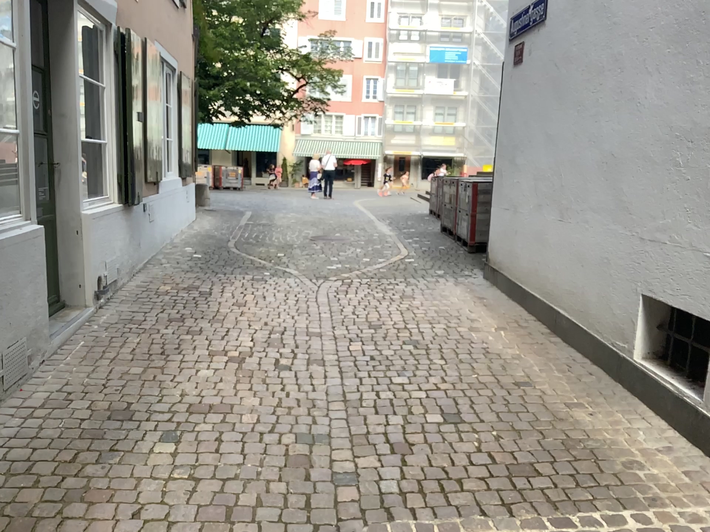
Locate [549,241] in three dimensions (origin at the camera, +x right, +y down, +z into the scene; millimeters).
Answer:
(1552, -196, 4602)

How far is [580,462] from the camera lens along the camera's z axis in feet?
8.70

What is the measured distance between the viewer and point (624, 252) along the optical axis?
139 inches

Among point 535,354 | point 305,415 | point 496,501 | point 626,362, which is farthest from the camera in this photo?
point 535,354

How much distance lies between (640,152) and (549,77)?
1.59 meters

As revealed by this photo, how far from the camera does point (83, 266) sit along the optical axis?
446 cm

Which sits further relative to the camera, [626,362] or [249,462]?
[626,362]

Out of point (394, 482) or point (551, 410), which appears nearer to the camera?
point (394, 482)

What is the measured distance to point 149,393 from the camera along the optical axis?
3205 mm

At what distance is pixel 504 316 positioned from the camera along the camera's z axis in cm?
498

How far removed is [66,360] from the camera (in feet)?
11.8

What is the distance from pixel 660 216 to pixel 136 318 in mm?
3601

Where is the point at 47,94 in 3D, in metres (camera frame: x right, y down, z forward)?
(-2.06, -1.17, 4.04)

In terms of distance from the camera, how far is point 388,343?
4207mm

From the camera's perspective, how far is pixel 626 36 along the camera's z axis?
11.6 feet

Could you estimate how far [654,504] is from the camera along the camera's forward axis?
92.7 inches

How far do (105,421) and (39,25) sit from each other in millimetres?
2670

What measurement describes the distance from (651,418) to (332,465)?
1716mm

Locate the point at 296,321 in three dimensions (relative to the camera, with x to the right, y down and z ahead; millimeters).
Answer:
(-412, 434, 4664)

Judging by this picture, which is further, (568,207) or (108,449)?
(568,207)

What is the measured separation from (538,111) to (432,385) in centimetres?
270

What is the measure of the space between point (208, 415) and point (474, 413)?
1378 mm

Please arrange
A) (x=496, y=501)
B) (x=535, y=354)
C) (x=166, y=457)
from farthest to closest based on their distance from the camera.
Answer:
1. (x=535, y=354)
2. (x=166, y=457)
3. (x=496, y=501)
